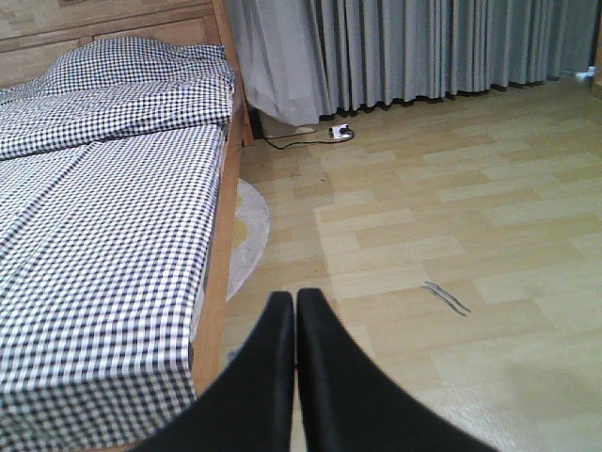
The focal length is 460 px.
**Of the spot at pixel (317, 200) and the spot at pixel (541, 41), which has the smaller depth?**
spot at pixel (317, 200)

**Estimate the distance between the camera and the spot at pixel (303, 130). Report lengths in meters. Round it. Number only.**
2.8

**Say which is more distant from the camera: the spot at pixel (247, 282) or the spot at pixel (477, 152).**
spot at pixel (477, 152)

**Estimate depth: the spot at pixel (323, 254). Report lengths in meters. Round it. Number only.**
1.7

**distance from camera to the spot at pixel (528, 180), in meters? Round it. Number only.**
2.0

